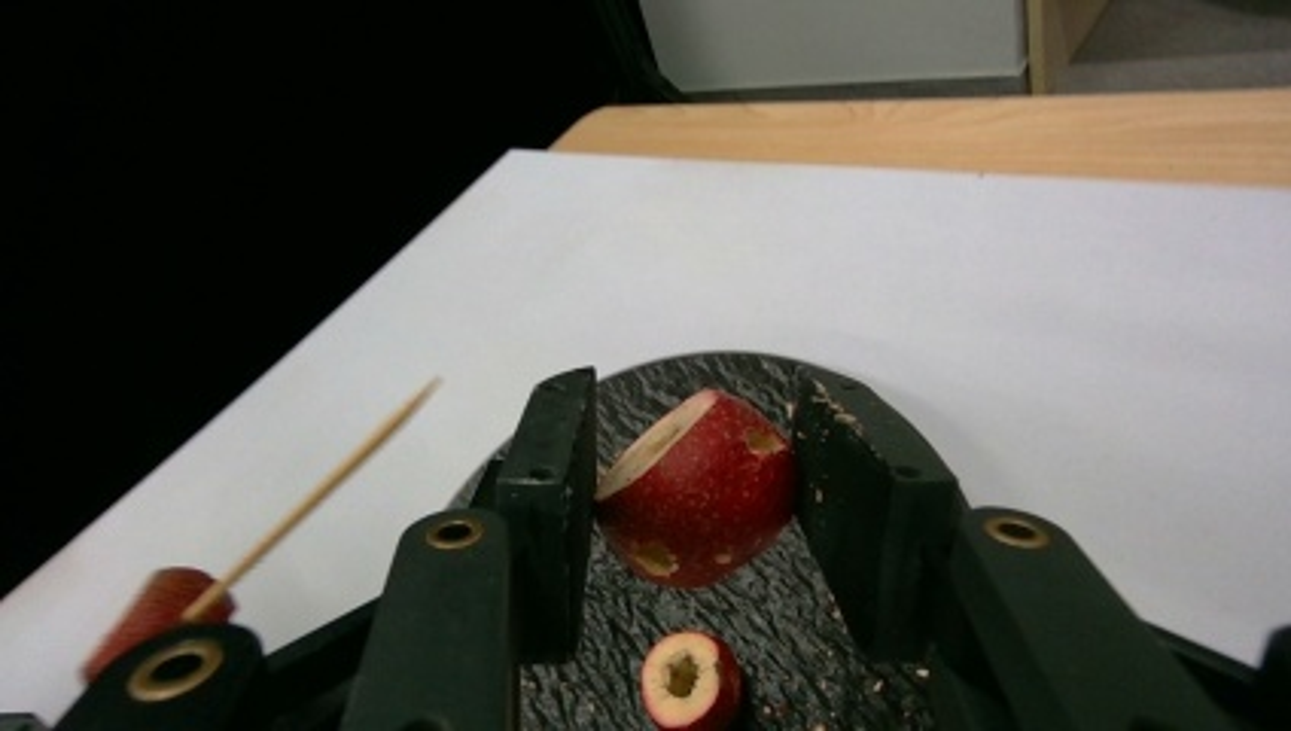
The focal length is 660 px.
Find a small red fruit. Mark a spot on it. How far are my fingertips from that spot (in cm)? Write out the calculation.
Where the fingertips would meet: pixel (696, 403), depth ≈ 11.2 cm
Small red fruit: pixel (692, 683), depth ≈ 19.3 cm
Forward = object depth - fingertip depth = 19.3 - 11.2 = 8.1 cm
Right of the fingertips ≈ 0.5 cm
Down from the fingertips ≈ 8.7 cm
Distance = √(forward² + right² + down²) = √(8.1² + 0.5² + 8.7²) = 11.9 cm
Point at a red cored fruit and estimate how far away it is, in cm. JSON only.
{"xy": [695, 488], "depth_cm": 9.1}
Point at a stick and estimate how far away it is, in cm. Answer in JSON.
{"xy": [202, 601], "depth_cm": 14.8}
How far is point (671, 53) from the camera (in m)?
1.489
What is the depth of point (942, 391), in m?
0.245
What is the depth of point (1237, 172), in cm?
27.5
